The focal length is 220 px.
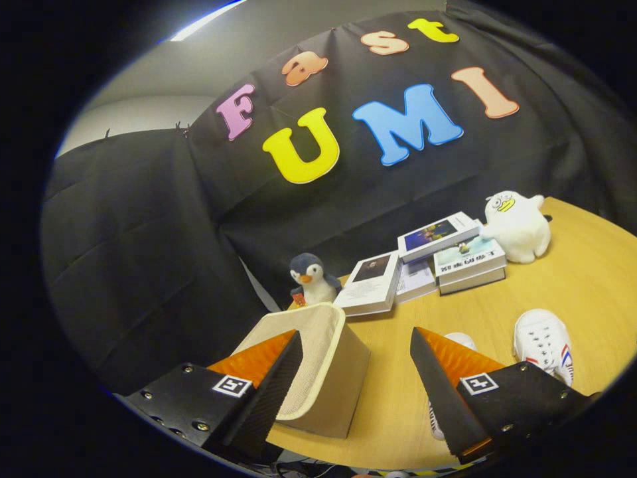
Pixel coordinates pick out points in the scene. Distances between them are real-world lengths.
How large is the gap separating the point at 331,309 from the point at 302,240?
2.233ft

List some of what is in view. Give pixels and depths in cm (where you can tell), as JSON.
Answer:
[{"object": "white duck plush", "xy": [517, 226], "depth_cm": 33.3}, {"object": "wooden table", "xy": [590, 279]}, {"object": "beige fabric storage box", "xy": [324, 372], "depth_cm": 23.5}, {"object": "small penguin plush", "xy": [313, 279], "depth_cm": 64.8}]

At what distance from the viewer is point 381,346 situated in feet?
1.351

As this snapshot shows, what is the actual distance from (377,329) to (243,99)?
1271 millimetres

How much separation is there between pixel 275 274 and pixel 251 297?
0.208 meters

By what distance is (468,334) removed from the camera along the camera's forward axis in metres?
0.300

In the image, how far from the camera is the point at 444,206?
74.1 cm

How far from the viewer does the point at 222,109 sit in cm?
91.3

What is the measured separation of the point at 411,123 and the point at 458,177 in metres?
0.297

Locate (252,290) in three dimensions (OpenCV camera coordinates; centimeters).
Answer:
(-38.6, 32.8, 117.8)

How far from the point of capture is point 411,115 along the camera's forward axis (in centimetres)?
63.8

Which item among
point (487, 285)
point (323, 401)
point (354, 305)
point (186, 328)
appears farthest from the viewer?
point (186, 328)

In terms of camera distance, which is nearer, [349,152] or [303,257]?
[303,257]

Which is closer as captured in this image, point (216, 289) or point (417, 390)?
point (417, 390)

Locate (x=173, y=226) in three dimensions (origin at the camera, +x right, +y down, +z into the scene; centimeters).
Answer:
(-70.1, -7.7, 87.3)

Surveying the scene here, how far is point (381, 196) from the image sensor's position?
0.827 metres

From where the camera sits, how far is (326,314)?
386mm

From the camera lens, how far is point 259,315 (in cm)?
113.7
